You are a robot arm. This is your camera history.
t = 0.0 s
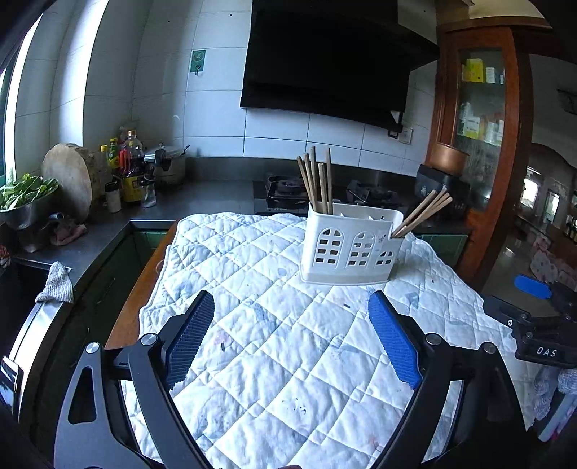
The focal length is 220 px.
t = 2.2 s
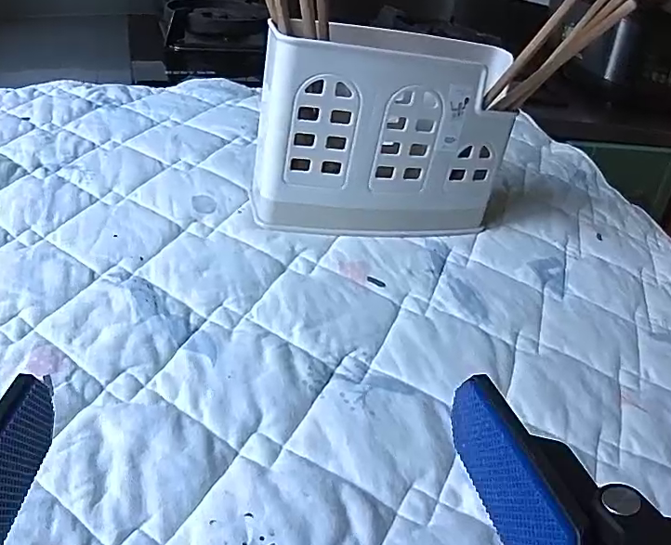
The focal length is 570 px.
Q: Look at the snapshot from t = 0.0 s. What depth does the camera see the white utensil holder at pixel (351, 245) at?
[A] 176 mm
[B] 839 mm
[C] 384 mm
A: C
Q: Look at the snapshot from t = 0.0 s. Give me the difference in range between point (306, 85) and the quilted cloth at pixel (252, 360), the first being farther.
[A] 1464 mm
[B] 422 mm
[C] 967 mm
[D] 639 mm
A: D
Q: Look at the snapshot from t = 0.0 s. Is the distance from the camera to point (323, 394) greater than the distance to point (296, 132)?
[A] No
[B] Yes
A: A
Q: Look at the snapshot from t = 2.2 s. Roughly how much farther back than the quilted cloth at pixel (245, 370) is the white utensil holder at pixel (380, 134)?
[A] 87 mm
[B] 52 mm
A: A
